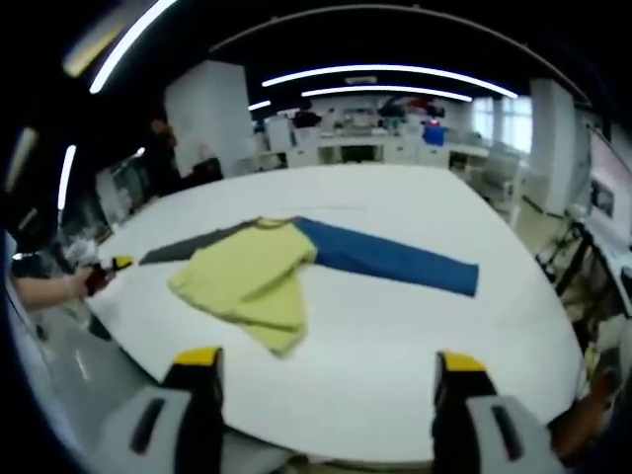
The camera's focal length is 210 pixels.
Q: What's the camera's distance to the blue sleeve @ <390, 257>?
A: 379 millimetres.
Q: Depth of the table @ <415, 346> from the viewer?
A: 228 millimetres.
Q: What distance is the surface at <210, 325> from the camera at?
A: 289 millimetres.
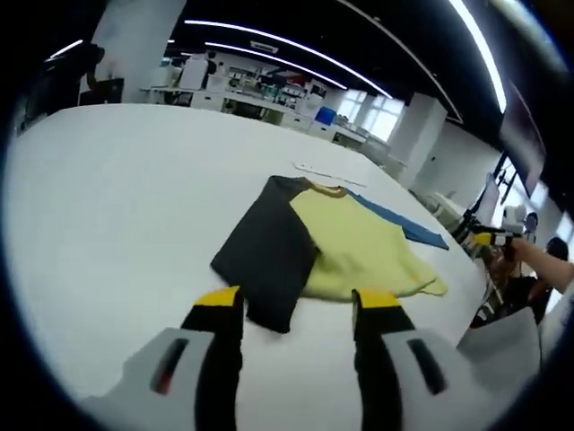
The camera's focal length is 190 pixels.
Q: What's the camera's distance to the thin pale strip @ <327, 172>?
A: 619 millimetres.
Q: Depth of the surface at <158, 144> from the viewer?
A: 380 millimetres.
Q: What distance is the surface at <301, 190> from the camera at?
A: 420 millimetres.
